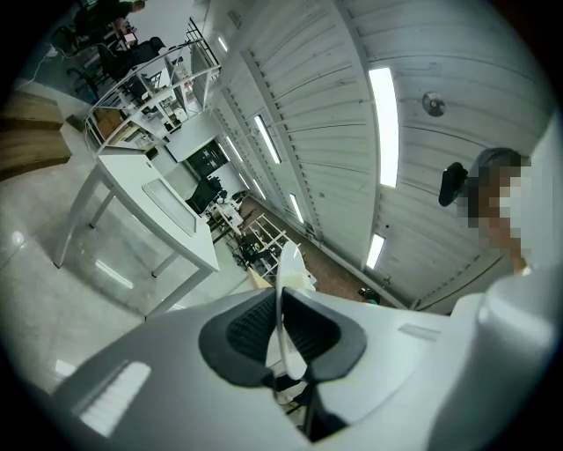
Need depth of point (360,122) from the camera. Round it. 117 centimeters
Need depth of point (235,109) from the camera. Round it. 289 centimeters
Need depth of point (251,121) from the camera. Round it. 295 centimeters
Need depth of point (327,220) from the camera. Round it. 338 centimeters
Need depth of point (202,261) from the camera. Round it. 56 centimeters
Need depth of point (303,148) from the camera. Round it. 230 centimeters
